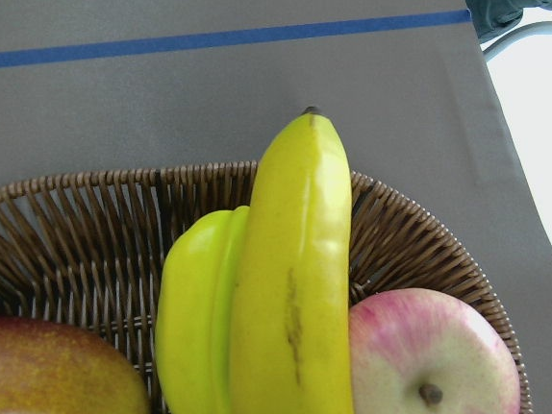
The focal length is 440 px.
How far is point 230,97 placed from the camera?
0.276 metres

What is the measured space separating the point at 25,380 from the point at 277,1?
260 mm

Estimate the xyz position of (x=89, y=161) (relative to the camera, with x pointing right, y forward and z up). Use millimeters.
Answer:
(-106, 254, 26)

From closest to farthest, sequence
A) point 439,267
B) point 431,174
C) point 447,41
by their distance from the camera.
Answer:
point 439,267
point 431,174
point 447,41

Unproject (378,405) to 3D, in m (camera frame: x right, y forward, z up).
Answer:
(0.036, 0.157, -0.071)

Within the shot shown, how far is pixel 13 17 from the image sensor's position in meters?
0.270

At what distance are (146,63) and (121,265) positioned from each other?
0.126 metres

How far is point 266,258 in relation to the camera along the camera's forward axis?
0.505 ft

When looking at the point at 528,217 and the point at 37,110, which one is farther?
the point at 528,217

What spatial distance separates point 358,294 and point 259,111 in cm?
12.5

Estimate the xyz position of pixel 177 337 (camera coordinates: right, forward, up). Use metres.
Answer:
(-0.039, 0.175, -0.052)

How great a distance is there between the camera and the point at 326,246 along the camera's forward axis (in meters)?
0.152

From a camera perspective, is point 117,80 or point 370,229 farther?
point 117,80

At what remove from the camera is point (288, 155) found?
17.0cm

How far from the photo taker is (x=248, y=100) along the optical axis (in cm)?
27.7

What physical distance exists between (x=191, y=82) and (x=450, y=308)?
0.196 metres

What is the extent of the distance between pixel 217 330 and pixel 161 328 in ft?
0.098

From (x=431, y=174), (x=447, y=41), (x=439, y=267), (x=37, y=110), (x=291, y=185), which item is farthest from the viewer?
(x=447, y=41)

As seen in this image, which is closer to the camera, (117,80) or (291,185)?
(291,185)

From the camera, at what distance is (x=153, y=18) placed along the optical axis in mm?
282

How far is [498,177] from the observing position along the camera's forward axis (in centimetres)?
28.8

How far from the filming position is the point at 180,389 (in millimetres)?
171

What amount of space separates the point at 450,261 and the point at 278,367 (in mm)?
123
